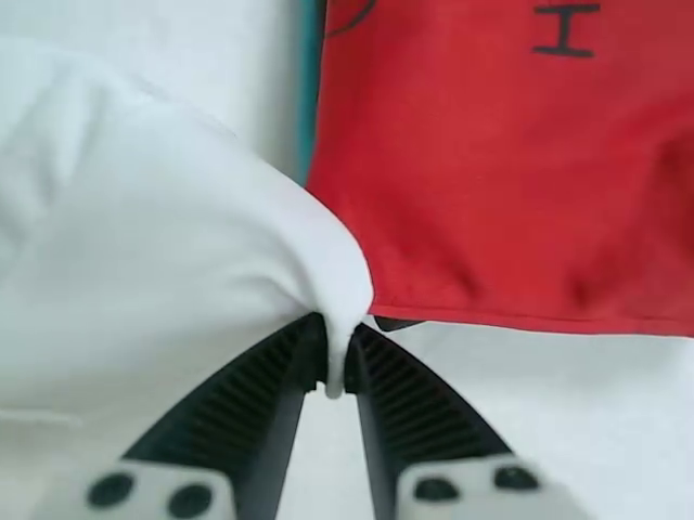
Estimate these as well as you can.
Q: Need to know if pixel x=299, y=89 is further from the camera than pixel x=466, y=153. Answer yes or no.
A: yes
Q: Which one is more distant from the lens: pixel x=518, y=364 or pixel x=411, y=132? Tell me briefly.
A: Looks like pixel x=518, y=364.
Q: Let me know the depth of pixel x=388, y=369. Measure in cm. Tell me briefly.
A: The camera is 11.2 cm from pixel x=388, y=369.
